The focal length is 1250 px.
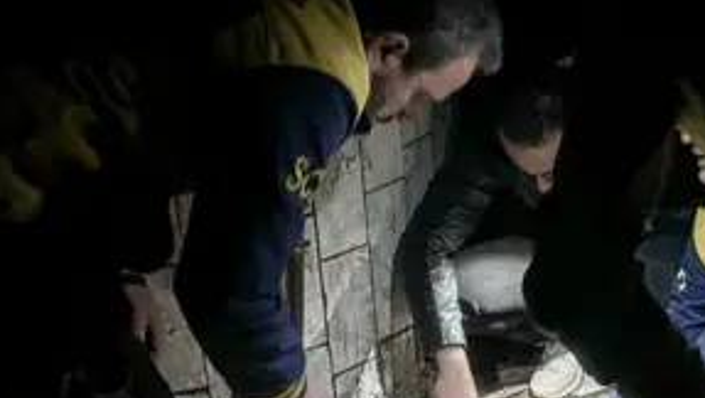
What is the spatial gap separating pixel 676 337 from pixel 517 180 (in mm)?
2352

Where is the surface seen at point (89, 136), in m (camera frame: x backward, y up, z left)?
(-2.62, 0.13, 0.53)

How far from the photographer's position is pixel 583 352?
1.87m

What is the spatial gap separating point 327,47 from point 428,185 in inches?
71.8

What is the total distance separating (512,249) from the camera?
4.78 metres

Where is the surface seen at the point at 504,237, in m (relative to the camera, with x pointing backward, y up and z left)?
(-4.92, -0.15, -0.60)

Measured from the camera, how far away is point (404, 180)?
4328 millimetres

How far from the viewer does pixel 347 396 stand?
14.5 feet

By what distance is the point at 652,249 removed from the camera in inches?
174

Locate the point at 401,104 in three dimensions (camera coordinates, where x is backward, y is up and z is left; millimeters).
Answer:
(-2919, 219, -115)

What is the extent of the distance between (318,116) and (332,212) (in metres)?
1.53

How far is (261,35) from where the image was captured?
2524mm

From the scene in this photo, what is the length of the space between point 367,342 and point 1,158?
206 cm

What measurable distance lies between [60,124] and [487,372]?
2.75 metres

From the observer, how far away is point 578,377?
472 centimetres

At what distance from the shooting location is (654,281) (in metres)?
4.39

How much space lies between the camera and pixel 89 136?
2.62m
